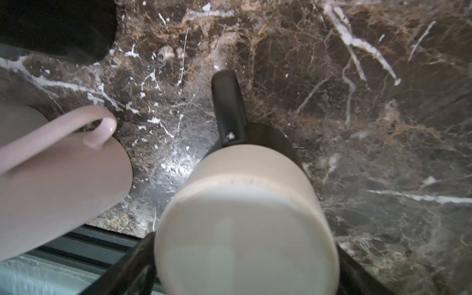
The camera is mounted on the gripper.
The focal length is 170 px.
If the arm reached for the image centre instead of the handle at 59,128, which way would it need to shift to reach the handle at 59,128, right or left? Left
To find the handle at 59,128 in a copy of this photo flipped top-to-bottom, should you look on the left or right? Left
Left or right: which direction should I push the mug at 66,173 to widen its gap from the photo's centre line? Left
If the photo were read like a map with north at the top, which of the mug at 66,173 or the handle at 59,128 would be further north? The handle
